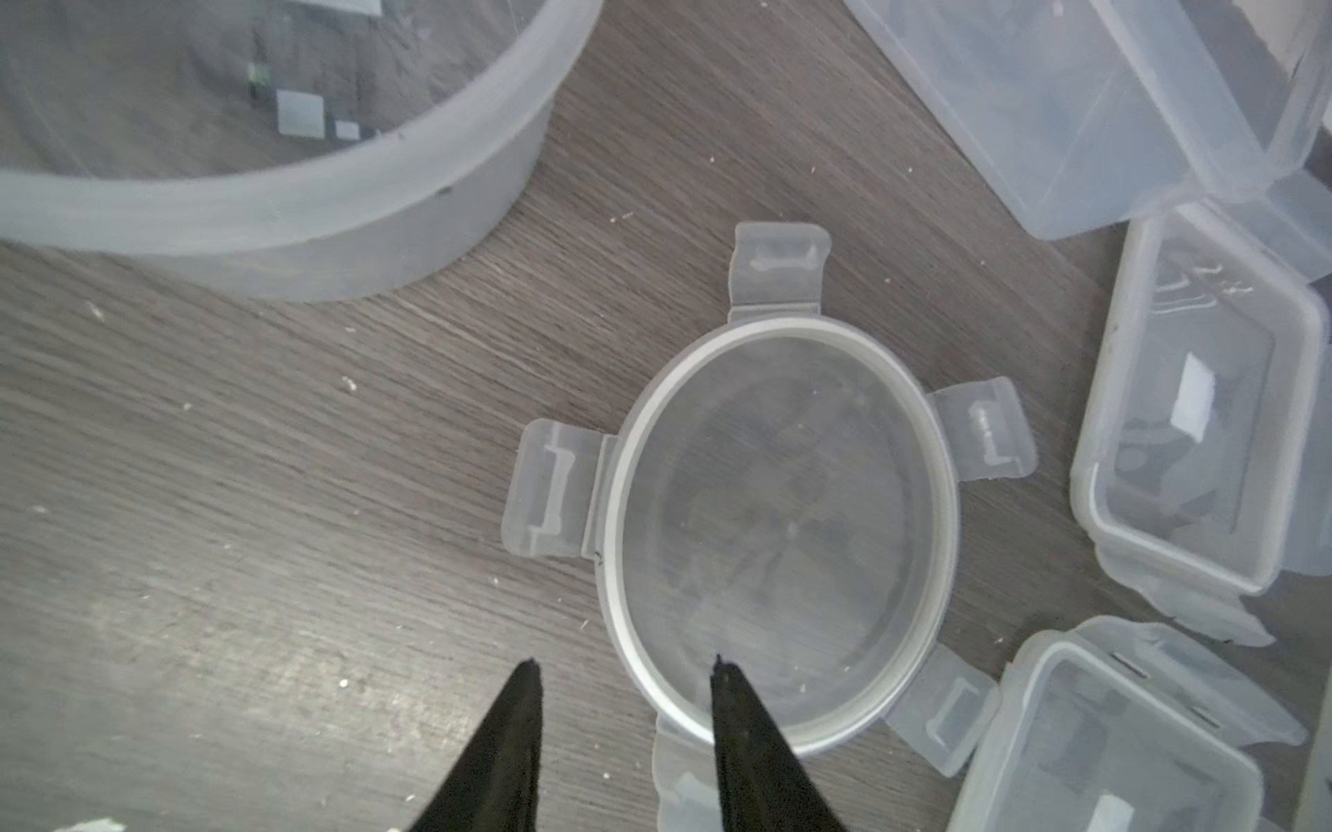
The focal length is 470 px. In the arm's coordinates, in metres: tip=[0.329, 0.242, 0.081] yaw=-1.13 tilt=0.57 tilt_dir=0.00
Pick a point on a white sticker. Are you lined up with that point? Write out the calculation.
White sticker: pixel (1190, 414)
Spot straight below the gripper: (603, 599)
Error right in the image ≈ 0.305 m
Error up in the image ≈ 0.063 m
Image right, in the arm's axes = (cos(yaw), sin(yaw)) = (cos(-1.13), sin(-1.13)) = (0.427, -0.904)
Image up, in the arm's axes = (-sin(yaw), cos(yaw)) = (0.904, 0.427)
Move = error right · image right + error up · image up = 0.305 · (0.427, -0.904) + 0.063 · (0.904, 0.427) = (0.187, -0.249) m
New position = tip + move = (0.329, 0.242) + (0.187, -0.249) = (0.516, -0.007) m
Length of the move = √(0.187² + (-0.249)²) = 0.311 m
Lined up (within 0.02 m)? 0.311 ≥ 0.02, so no
